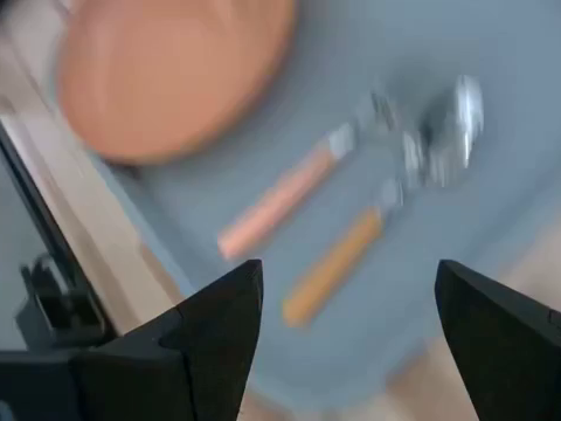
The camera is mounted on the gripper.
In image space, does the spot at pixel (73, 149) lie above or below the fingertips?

above

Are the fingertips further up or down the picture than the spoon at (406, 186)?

down

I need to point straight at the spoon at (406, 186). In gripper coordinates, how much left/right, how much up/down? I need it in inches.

2.1 right, 0.8 down

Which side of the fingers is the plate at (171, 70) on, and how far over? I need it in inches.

5.8 left

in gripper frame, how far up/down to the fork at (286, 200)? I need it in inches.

1.4 down

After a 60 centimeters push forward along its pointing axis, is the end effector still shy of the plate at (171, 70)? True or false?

false

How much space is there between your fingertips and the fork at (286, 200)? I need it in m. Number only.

0.184

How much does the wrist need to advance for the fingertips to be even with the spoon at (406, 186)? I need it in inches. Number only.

6.3

